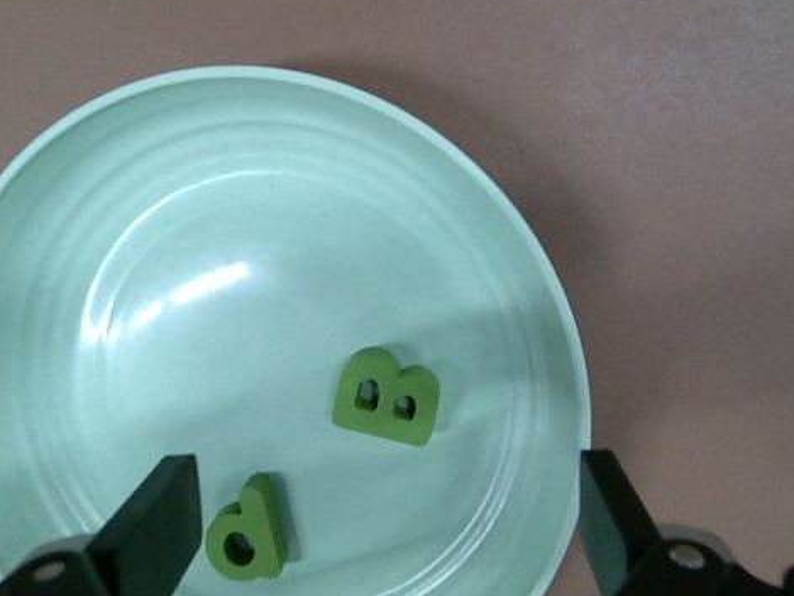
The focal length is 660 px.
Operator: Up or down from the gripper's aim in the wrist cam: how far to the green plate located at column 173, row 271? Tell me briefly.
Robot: Should be 3.8 cm up.
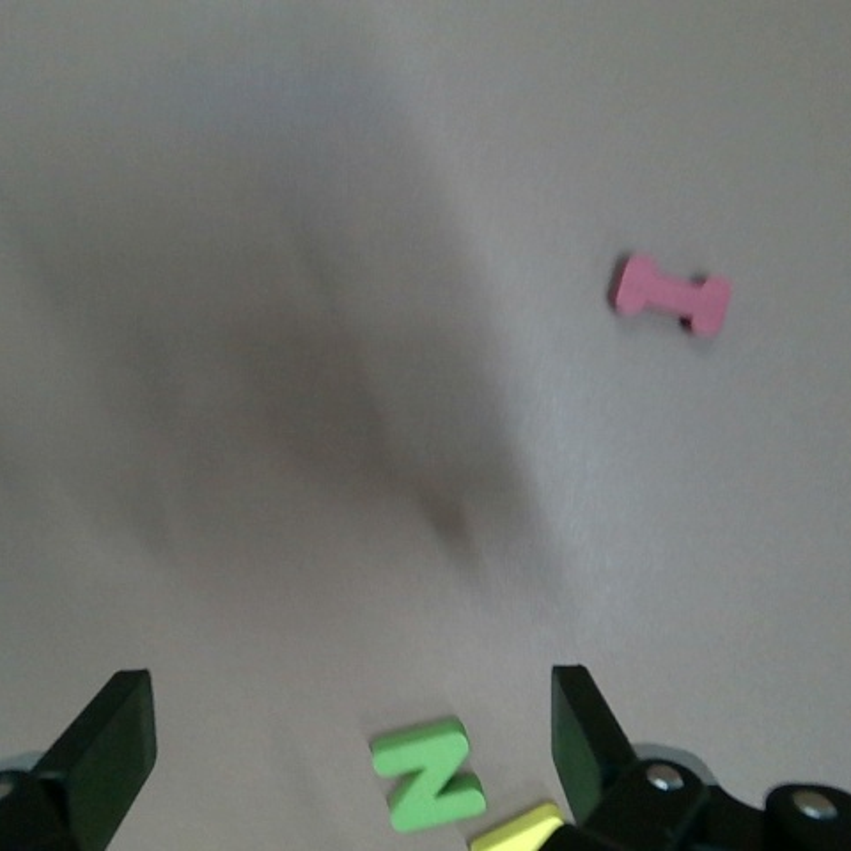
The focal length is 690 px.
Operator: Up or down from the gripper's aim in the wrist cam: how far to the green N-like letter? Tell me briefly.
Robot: Should be 6.5 cm down.
